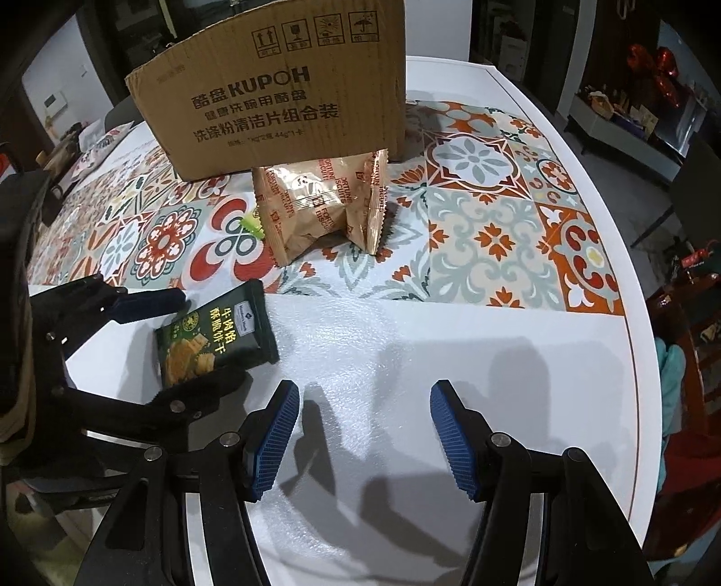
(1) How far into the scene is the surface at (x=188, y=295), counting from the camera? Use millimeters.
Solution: 172 millimeters.
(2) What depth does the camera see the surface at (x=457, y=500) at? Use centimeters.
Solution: 10.9 centimeters.
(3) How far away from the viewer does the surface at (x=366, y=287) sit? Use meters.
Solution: 0.161 meters.
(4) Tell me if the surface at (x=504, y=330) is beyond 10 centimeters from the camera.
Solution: Yes.
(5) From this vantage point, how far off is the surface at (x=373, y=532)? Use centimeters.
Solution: 10.5 centimeters.
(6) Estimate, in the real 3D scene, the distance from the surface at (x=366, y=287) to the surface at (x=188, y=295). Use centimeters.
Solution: 12.9 centimeters.
